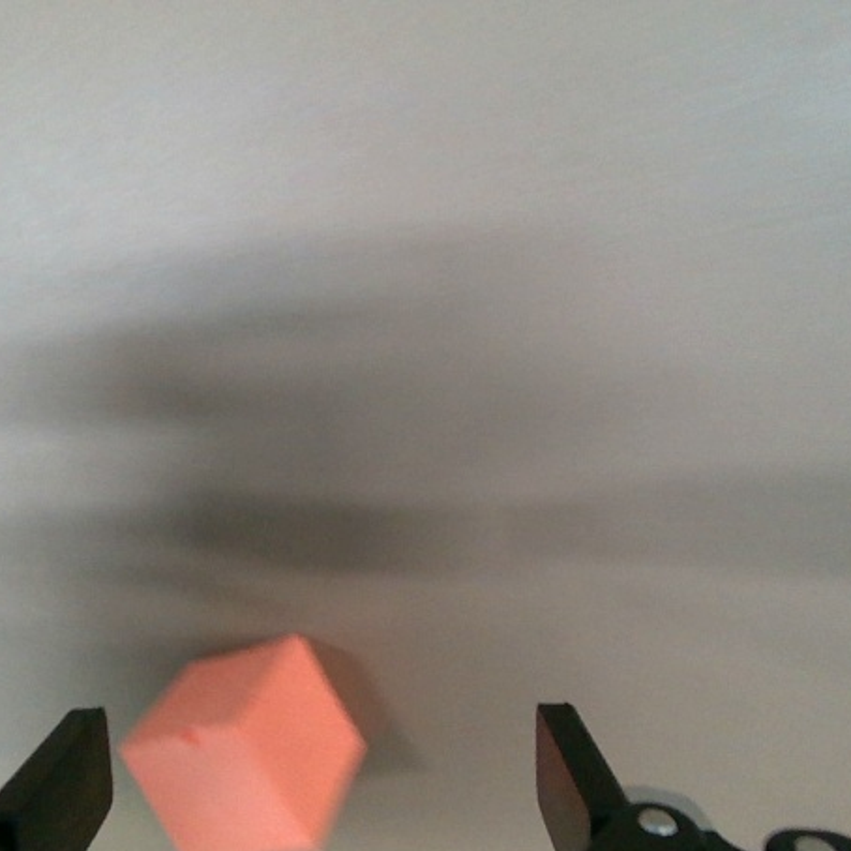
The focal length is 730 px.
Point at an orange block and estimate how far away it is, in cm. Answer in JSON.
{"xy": [244, 758], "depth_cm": 24.1}
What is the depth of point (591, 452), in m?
0.256
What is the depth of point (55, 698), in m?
0.365
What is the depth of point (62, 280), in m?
0.291
